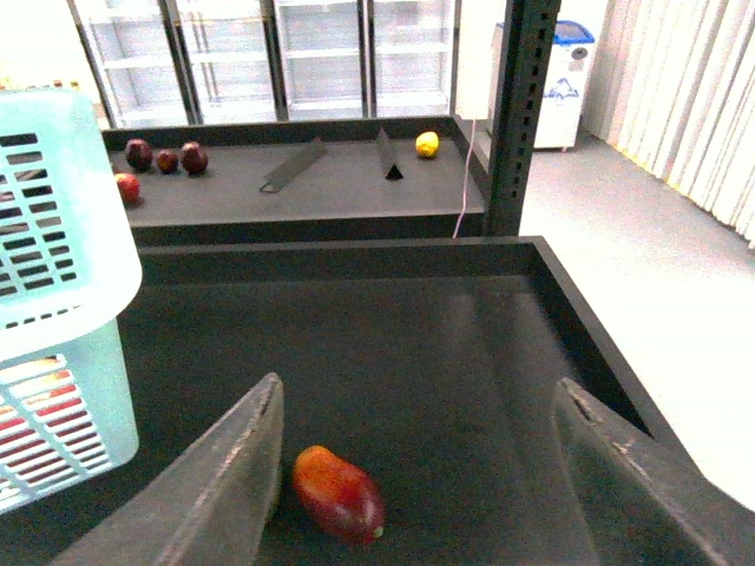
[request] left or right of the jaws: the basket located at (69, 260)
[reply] Left, as far as I can tell.
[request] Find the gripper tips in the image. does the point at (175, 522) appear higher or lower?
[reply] In the image, the point at (175, 522) appears lower than the gripper tips.
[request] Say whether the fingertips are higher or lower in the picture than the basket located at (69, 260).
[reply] In the picture, the fingertips appear lower than the basket located at (69, 260).
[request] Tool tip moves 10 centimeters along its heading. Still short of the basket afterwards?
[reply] Yes
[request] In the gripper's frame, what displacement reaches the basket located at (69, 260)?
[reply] Move the gripper 28.9 centimeters to the left, 11.9 centimeters down and 30.2 centimeters forward.
